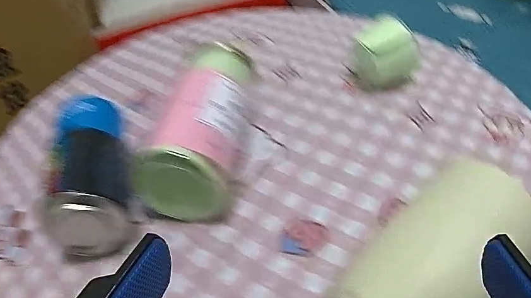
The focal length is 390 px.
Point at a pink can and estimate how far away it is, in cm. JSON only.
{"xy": [188, 161], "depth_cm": 22.8}
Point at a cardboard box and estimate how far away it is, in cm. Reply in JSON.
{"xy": [6, 25], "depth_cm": 73.1}
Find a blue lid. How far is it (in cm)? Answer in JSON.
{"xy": [83, 113], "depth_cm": 25.9}
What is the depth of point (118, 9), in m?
1.355
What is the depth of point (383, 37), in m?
0.350
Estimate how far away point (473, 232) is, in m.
0.172
